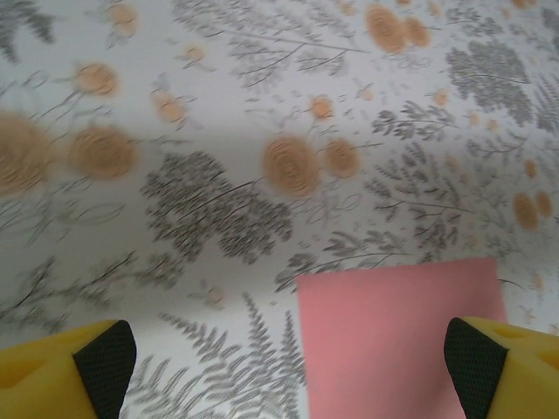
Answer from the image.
[INFO] distance camera to the pink paper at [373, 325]: 8.6 inches.
[INFO] the pink paper left-right relation to gripper: Right.
